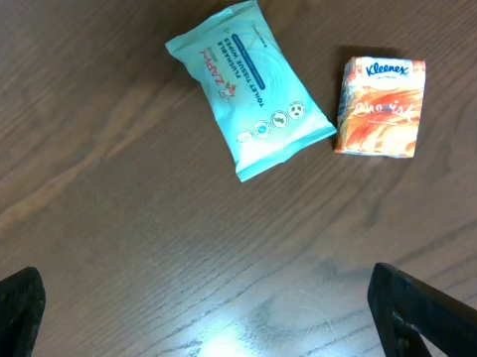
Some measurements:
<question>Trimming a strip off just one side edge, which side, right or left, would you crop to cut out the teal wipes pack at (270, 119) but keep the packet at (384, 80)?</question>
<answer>left</answer>
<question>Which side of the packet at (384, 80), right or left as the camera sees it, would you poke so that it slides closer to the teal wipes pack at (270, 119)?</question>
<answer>right</answer>
